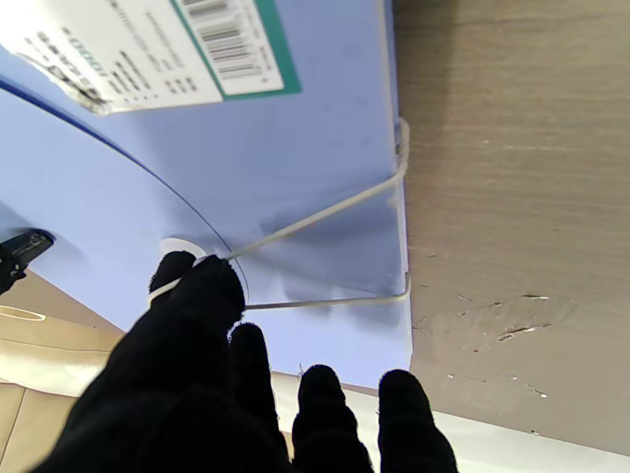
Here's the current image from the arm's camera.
<question>Which would the camera see as farther away: the surface at (46, 150) or the surface at (466, 223)?</question>
<answer>surface at (466, 223)</answer>
<question>Which would the camera see as farther away: the surface at (591, 382) or the surface at (607, 168)?</question>
<answer>surface at (591, 382)</answer>
<question>Which would the camera see as farther away: the surface at (27, 28) or the surface at (46, 216)?</question>
<answer>surface at (46, 216)</answer>
